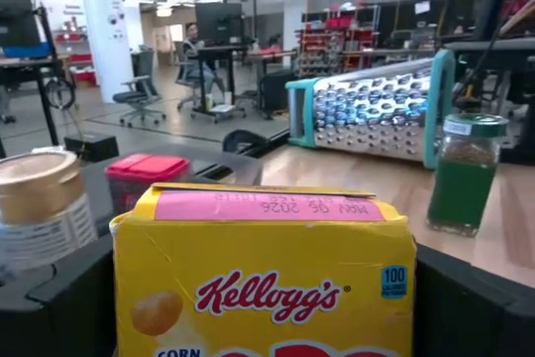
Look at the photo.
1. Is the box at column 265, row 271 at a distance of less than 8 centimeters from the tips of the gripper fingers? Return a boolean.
True
